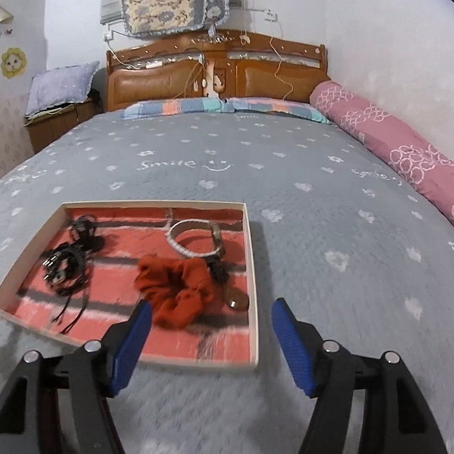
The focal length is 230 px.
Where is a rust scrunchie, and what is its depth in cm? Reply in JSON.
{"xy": [178, 288], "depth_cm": 22.9}
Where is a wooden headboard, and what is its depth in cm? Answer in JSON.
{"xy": [229, 72], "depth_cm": 133.0}
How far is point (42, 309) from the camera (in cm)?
22.2
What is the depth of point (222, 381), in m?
0.18
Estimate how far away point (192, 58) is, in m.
1.31
